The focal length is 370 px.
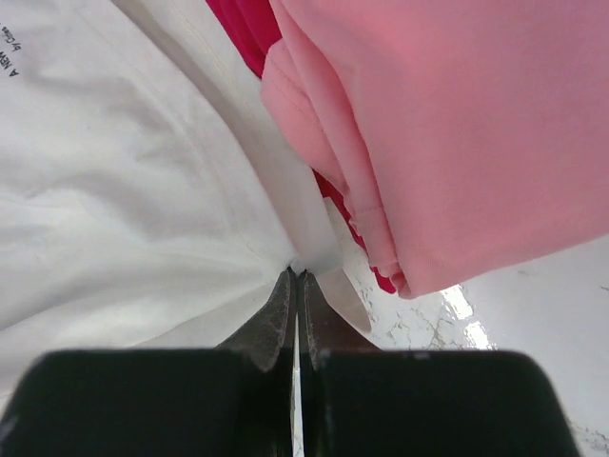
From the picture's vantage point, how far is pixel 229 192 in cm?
20.9

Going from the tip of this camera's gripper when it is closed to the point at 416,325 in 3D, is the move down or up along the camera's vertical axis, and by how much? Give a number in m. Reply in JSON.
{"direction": "down", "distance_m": 0.040}

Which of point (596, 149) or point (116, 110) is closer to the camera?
point (596, 149)

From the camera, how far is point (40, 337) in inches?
9.53

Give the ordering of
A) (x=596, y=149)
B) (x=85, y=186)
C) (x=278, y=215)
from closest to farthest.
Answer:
(x=596, y=149) < (x=278, y=215) < (x=85, y=186)

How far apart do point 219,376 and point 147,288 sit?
219 mm

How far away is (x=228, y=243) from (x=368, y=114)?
112mm

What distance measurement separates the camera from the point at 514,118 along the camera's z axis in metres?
0.133

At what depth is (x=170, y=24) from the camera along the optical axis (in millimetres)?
228

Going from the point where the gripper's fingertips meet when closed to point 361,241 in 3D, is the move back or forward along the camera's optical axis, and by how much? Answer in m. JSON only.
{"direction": "forward", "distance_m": 0.058}

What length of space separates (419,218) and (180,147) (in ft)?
0.477

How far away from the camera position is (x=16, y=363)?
248 mm

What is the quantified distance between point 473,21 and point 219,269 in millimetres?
175

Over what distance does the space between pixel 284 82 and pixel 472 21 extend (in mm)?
78

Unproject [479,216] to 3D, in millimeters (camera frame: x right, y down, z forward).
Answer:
(65, -5, 136)

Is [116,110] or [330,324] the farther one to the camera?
[116,110]

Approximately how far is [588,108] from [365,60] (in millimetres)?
80

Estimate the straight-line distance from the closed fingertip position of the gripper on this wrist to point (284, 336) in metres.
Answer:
0.064

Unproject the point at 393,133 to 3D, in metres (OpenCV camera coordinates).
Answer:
(0.034, -0.036, 0.138)

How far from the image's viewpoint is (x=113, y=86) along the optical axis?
222 mm

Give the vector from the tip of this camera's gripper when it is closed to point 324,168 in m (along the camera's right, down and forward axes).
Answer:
(0.012, -0.049, 0.027)

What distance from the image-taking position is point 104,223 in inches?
9.02

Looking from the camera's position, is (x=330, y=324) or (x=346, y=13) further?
(x=346, y=13)

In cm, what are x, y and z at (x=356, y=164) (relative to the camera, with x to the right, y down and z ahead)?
(2.1, -2.6, 14.9)

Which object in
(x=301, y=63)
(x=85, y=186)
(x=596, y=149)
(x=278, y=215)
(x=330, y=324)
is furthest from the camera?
(x=85, y=186)

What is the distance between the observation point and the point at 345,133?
150 millimetres

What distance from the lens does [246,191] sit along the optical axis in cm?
20.4
